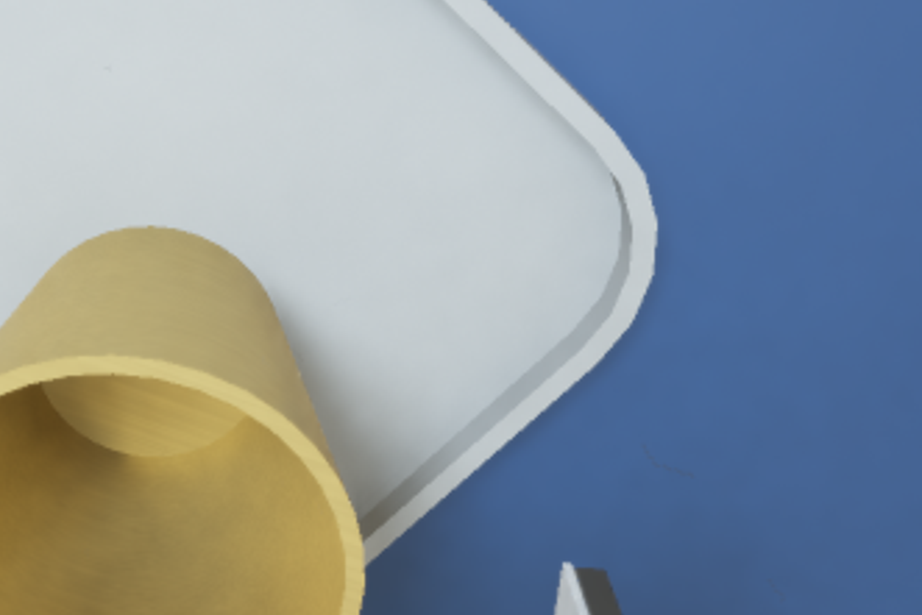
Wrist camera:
fingers to the surface at 302,112 forward along the tool axis (centimeters) = 12.4
the surface at 302,112 L-R distance from jaws (centimeters) = 2.2 to the right
measured depth of the tray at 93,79 (centimeters) = 27.4
